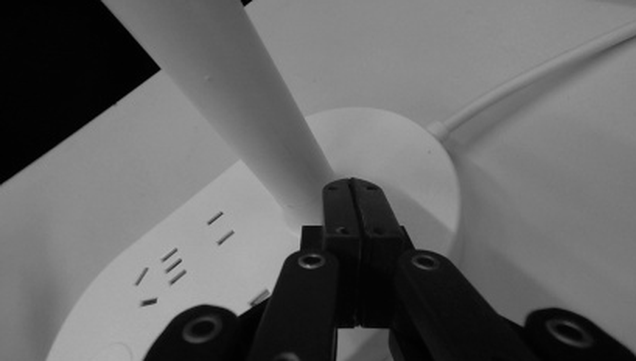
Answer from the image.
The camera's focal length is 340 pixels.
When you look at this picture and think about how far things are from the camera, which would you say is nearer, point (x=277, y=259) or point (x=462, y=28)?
Out of point (x=277, y=259) and point (x=462, y=28), closest to the camera is point (x=277, y=259).
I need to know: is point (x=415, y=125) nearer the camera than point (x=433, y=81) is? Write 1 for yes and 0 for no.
1
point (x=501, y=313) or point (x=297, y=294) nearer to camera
Of point (x=501, y=313) and point (x=297, y=294), nearest the camera position is point (x=297, y=294).
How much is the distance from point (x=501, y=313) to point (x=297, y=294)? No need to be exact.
Straight-line distance, point (x=501, y=313) to point (x=297, y=294): 9 cm.
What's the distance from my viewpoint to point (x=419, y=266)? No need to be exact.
Point (x=419, y=266) appears at a camera distance of 7 cm.
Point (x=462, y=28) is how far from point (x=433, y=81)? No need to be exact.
A string stretched from point (x=433, y=81) to point (x=462, y=28) would measure 4 cm.
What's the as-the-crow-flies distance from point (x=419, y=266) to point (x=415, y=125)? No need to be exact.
Point (x=415, y=125) lies at a distance from point (x=419, y=266) of about 8 cm.
